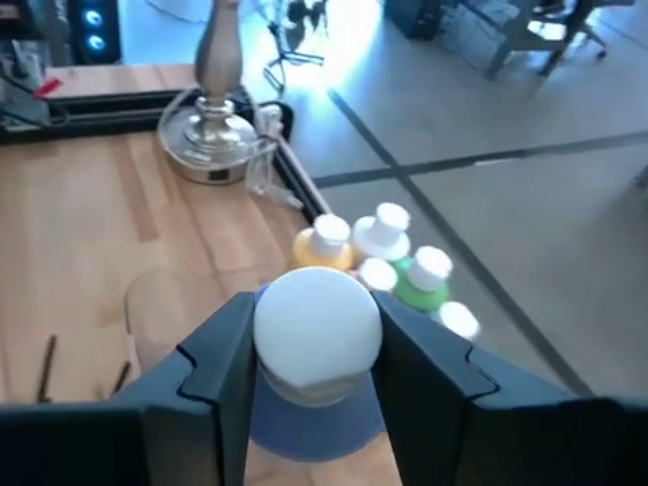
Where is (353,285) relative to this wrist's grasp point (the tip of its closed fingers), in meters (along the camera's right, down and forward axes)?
(0.007, -0.009, -0.017)

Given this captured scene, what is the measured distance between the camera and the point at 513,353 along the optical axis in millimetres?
1621

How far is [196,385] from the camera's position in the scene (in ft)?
0.199

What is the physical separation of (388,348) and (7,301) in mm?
439

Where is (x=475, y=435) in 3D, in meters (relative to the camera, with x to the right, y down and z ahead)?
(0.020, 0.026, 0.062)

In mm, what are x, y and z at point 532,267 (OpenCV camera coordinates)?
(876, 105, 1956)

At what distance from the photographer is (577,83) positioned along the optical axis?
11.481 feet

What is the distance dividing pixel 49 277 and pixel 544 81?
3.730 meters

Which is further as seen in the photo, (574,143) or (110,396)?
(574,143)

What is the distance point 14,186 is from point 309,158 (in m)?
1.664

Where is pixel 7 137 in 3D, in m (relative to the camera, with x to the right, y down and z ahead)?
(-0.404, -0.135, 0.516)

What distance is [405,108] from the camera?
103.78 inches

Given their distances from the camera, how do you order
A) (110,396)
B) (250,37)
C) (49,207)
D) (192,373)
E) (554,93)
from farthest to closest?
(554,93), (250,37), (49,207), (110,396), (192,373)

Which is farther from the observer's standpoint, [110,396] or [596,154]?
[596,154]

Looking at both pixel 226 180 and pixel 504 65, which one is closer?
pixel 226 180

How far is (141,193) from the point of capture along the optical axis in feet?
1.732

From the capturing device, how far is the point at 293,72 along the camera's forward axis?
262.7 cm

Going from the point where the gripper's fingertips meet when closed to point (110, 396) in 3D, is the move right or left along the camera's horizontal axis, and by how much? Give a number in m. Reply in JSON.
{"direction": "left", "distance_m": 0.185}

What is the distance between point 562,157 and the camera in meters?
2.673

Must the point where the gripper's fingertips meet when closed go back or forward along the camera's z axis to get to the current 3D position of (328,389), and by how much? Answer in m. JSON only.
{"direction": "back", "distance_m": 0.024}

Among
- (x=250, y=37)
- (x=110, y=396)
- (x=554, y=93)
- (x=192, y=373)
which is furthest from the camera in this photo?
(x=554, y=93)

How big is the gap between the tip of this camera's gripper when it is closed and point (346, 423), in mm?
26

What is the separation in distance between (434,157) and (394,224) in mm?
2102

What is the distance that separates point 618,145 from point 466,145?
1.159 metres

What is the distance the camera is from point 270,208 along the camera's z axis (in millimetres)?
568

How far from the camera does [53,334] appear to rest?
385 millimetres

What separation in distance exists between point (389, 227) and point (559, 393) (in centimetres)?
29.2
